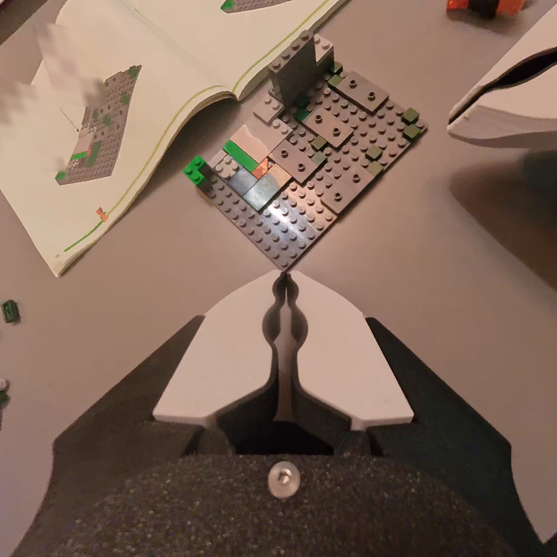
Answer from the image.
**So how far away from us is the spot at (429,377) in this picture? Use millimetres. Leave out the unit.**
71

**Which is closer to where the photo was taken from, the spot at (157,361) or the spot at (213,35)?**
spot at (157,361)

**The spot at (2,333) — depth? Use millimetres. Leave out the unit.**
212

**depth from camera for the spot at (51,547)
Use millimetres. Leave out the unit.**
42

**Let me know the depth of the spot at (113,426). Use millimetres. Leave out the unit.**
60

**How far apart are the spot at (429,377) and the spot at (420,404) in real space, point to point? Use millimetres. Leave out the unit.**
10

**What's the as-the-crow-flies distance from the spot at (213,35) to the spot at (113,426)? Use millimetres. Leave out the unit.**
279

